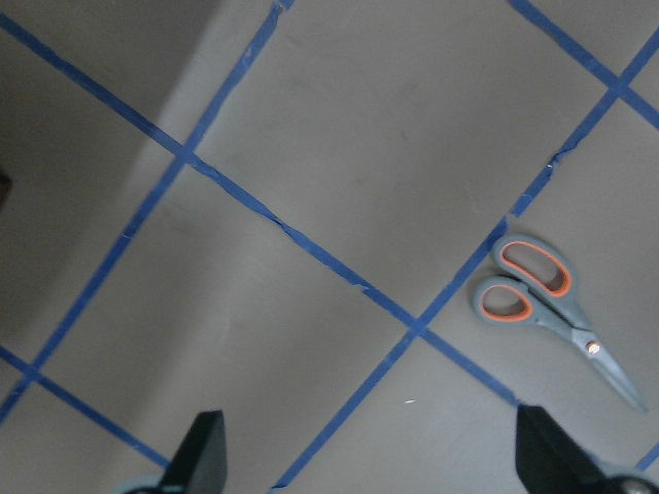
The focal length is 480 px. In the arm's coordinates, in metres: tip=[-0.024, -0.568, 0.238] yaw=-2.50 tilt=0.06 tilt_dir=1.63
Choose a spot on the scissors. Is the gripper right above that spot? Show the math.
Scissors: at (546, 304)
Where the gripper would land: (357, 275)
Error right in the image ≈ 0.155 m
Error up in the image ≈ -0.026 m
Image right, in the arm's axes = (cos(yaw), sin(yaw)) = (cos(-2.50), sin(-2.50)) = (-0.801, -0.598)
Image up, in the arm's axes = (-sin(yaw), cos(yaw)) = (0.598, -0.801)
Move = error right × image right + error up × image up = 0.155 × (-0.801, -0.598) + (-0.026) × (0.598, -0.801) = (-0.140, -0.072) m
Goal = tip + move = (-0.024, -0.568) + (-0.140, -0.072) = (-0.164, -0.640) m
Length of the move = √((-0.140)² + (-0.072)²) = 0.157 m
Lined up (within 0.02 m)? 0.157 ≥ 0.02, so no
